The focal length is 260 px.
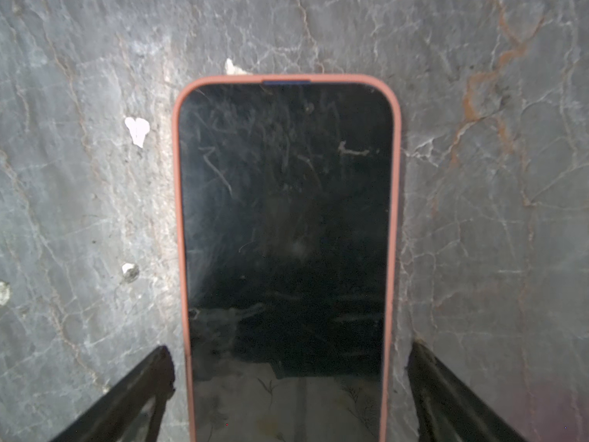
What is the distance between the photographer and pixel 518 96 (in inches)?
3.78

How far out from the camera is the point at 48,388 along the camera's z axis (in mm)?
107

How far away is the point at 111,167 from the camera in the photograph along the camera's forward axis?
9.6 cm

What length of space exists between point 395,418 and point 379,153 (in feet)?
0.34

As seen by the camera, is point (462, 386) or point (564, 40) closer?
point (462, 386)

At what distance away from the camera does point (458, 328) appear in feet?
0.36

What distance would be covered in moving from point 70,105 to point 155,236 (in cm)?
5.3

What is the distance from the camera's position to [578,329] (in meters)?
0.11

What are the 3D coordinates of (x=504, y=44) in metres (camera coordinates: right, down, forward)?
(0.074, -0.059, 0.093)

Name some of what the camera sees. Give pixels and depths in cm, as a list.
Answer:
- black-screened phone (284,230): 9.1 cm
- salmon-pink phone case (179,230): 8.9 cm

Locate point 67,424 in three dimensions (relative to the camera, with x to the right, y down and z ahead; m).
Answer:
(-0.095, 0.079, 0.110)

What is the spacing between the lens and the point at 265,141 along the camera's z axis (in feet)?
0.28

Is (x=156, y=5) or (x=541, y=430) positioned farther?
(x=541, y=430)

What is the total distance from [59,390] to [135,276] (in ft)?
0.19

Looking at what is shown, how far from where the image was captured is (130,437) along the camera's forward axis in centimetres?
7.4

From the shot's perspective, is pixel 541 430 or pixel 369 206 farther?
pixel 541 430

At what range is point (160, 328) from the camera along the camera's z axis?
0.345 ft

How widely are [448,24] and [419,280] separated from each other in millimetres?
88
